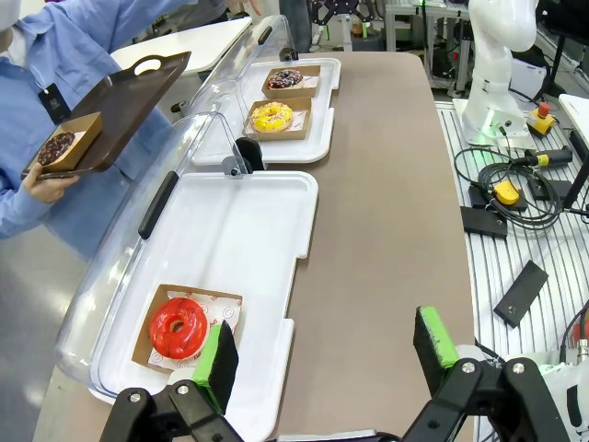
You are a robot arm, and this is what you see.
Measured from the camera, pixel (444, 218) is fifty-six centimetres away.
From the viewpoint of this photo, pixel (468, 145) is eighty-eight centimetres away.
The 3D distance between pixel (309, 245) and pixel (504, 68) comes to seventy-three centimetres.
Measured from the camera, pixel (504, 68) is sixty-nine centimetres away.
Taking depth into account, pixel (444, 218) and pixel (496, 139) are fifty centimetres apart.
The distance from pixel (547, 164) to pixel (292, 345) is eighty-seven centimetres.
